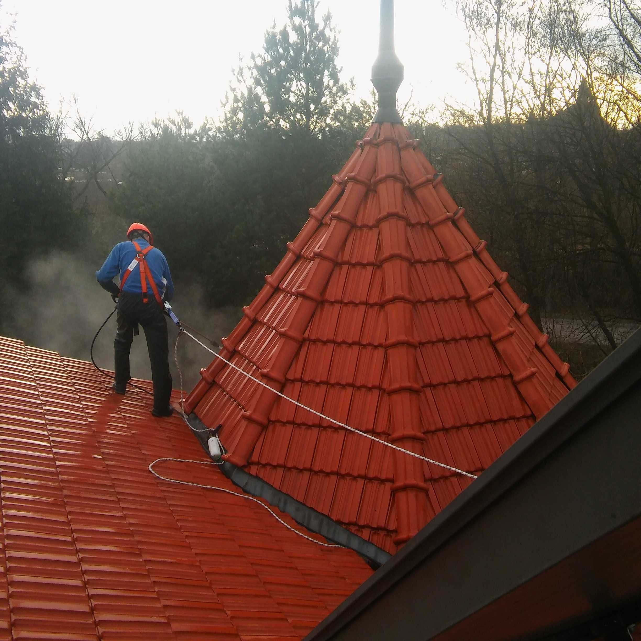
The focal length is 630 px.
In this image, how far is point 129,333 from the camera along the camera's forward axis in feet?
20.6

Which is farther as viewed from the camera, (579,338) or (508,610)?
(579,338)

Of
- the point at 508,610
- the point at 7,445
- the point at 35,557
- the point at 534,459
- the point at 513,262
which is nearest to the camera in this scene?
the point at 534,459

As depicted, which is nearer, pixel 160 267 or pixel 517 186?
pixel 160 267

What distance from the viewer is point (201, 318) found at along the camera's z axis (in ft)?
74.2

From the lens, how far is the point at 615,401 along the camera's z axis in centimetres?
115

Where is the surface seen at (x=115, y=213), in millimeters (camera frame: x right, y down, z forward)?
(-7147, -3740, 22094)

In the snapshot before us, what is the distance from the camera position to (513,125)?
1947 cm

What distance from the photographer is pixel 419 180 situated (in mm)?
5383

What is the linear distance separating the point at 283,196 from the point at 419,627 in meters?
21.2

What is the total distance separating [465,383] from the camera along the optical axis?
15.3 feet

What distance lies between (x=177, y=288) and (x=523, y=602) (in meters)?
21.3

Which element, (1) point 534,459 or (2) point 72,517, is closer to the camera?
(1) point 534,459

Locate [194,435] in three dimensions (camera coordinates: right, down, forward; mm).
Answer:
(-1128, 1030, 5668)

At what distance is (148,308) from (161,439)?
1335mm

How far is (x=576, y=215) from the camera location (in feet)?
51.7

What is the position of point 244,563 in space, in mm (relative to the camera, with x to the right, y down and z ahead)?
(-442, 1406, 3668)

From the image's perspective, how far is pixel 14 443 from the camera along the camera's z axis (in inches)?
170

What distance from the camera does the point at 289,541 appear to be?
4.15 metres

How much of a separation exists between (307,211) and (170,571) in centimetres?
1887

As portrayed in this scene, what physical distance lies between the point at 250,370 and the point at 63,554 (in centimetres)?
233

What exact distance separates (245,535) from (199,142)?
21.2 meters

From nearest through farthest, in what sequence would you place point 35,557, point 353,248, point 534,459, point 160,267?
point 534,459 < point 35,557 < point 353,248 < point 160,267
